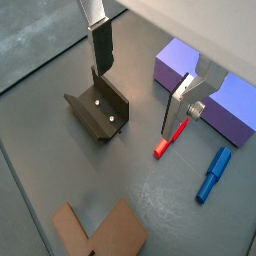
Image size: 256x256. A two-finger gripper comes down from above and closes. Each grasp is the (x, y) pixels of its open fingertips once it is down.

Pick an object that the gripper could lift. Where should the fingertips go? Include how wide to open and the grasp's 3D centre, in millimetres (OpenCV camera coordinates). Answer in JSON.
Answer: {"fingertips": [[201, 165], [222, 186]], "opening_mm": 44, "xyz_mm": [167, 69, 298]}

